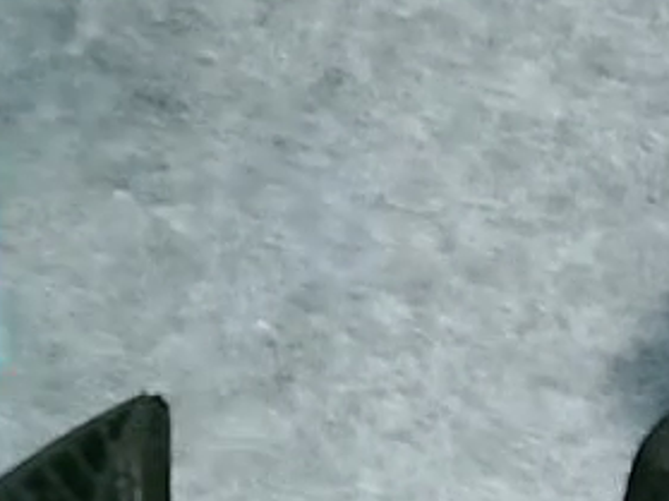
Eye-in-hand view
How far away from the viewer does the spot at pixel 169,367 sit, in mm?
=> 200 millimeters
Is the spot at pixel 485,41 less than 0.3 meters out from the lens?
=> yes
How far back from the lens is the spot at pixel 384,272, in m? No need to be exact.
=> 0.20 meters
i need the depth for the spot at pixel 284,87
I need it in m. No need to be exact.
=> 0.20 meters
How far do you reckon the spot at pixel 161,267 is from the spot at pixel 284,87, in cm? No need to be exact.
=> 4 centimeters
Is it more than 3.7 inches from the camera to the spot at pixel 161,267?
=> yes
